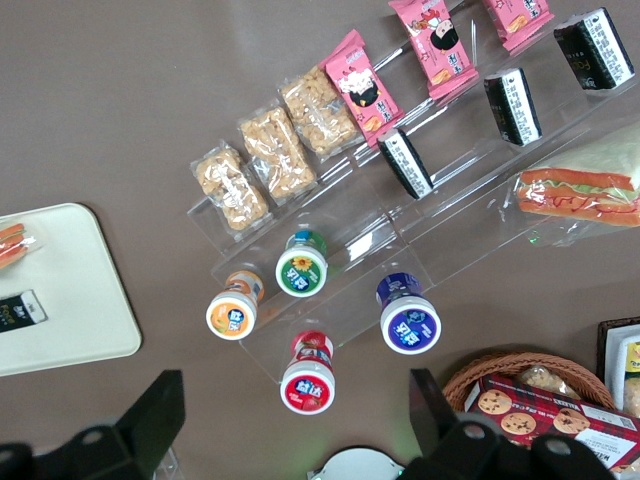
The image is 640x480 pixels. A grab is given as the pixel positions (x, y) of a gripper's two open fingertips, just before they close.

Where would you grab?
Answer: [[383, 175], [423, 149]]

